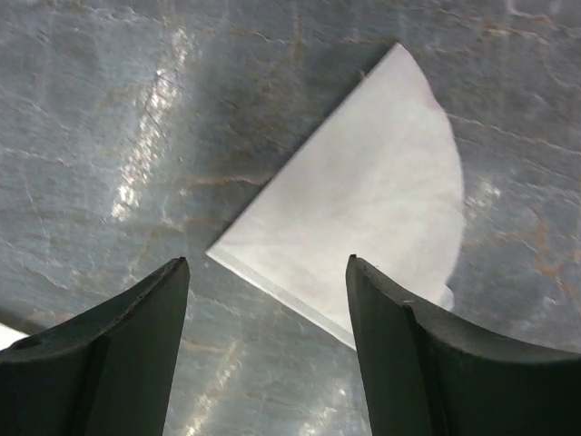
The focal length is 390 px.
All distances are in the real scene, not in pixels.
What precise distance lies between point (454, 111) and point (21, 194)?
0.605 ft

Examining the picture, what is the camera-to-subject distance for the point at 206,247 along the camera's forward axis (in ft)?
0.58

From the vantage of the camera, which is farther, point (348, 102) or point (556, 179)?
point (556, 179)

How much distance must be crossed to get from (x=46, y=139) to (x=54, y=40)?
0.04 metres

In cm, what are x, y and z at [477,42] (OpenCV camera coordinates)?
(7.1, -6.6, 15.1)

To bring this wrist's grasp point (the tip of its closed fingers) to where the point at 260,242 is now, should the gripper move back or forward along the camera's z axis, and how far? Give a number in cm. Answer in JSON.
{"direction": "forward", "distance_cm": 2.9}

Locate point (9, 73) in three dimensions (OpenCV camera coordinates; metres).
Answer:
(-0.106, -0.055, 0.142)

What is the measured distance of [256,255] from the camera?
0.18m

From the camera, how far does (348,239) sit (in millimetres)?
180

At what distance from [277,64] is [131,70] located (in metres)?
0.06

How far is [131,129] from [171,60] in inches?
1.25

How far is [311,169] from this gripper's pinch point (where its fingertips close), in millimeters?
46

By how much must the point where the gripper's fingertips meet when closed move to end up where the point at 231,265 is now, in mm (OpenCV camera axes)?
(-19, 3, 34)

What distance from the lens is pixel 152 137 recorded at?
0.512 feet

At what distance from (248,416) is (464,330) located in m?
0.18

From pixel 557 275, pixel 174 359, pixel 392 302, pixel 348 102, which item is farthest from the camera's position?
pixel 557 275

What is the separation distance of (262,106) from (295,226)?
0.05 m

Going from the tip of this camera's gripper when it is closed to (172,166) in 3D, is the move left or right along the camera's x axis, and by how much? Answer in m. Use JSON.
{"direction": "left", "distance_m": 0.040}

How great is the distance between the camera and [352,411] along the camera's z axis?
0.23 metres

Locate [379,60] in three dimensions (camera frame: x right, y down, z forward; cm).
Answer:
(3.3, -6.0, 15.0)

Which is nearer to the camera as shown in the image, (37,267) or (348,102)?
(348,102)

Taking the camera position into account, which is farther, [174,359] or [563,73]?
[563,73]

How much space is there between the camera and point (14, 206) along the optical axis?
6.44 inches

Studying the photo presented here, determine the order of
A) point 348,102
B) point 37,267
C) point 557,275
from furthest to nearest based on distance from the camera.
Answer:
point 557,275, point 37,267, point 348,102

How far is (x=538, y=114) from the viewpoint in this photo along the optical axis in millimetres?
164

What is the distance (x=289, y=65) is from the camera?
5.87 inches

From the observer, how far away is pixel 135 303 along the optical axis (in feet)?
0.31
